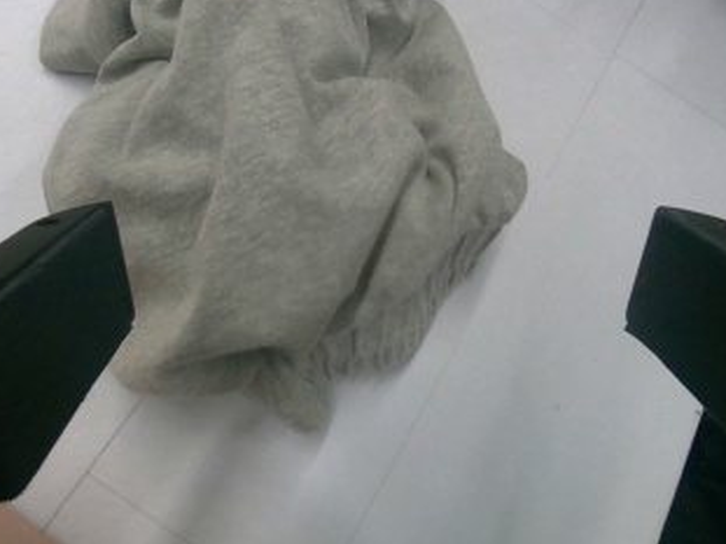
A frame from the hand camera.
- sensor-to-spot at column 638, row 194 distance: 25cm.
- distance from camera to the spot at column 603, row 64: 27cm.
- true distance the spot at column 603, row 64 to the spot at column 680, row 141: 6cm.
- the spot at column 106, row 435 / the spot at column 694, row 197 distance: 29cm.
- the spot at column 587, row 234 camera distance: 24cm.
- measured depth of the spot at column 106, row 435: 18cm.
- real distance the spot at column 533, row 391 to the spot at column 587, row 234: 8cm.
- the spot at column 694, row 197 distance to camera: 26cm.
